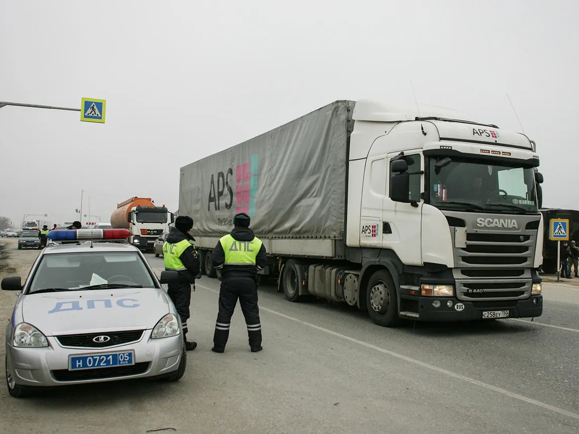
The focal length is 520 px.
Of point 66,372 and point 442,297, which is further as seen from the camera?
point 442,297

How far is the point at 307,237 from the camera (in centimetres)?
1100

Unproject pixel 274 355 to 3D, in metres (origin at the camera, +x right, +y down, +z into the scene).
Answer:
(-0.19, 1.79, 6.64)

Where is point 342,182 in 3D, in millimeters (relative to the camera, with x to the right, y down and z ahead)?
(995, -643, 9774)

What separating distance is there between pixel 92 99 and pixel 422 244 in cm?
1189

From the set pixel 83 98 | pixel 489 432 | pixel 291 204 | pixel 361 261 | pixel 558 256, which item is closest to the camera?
pixel 489 432

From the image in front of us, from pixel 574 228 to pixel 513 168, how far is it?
1788cm

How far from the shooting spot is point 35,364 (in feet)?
14.4

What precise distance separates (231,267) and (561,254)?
19.7m

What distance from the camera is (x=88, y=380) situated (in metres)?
4.49

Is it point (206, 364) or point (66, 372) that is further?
point (206, 364)

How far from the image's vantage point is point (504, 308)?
8137 millimetres

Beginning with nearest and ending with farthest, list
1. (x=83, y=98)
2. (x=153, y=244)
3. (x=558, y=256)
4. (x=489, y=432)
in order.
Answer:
(x=489, y=432) → (x=83, y=98) → (x=558, y=256) → (x=153, y=244)

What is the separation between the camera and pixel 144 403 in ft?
15.4

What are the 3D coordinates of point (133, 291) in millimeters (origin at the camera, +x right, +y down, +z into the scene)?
(-1712, 819, 5614)

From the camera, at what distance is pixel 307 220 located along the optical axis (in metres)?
11.0

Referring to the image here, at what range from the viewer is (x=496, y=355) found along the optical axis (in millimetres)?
6924

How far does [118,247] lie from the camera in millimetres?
6717

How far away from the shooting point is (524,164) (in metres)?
8.48

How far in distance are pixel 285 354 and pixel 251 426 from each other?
102 inches

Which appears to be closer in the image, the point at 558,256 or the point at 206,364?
the point at 206,364

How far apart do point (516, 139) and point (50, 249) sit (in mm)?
7291

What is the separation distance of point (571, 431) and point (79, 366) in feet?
13.5
